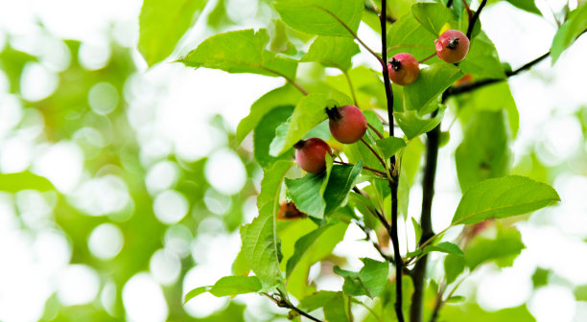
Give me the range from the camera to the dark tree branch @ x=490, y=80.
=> 22.1 in
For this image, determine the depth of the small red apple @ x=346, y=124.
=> 15.4 in
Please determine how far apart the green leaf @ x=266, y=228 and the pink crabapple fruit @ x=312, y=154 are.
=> 2.4 in
